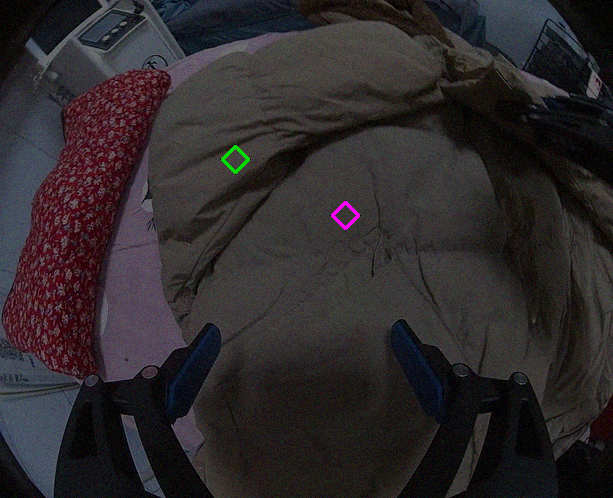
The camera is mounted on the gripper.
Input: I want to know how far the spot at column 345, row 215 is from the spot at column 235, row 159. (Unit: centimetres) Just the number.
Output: 8.8
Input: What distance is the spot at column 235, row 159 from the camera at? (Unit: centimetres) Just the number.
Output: 15.1
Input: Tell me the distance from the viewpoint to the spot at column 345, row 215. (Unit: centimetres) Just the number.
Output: 16.0
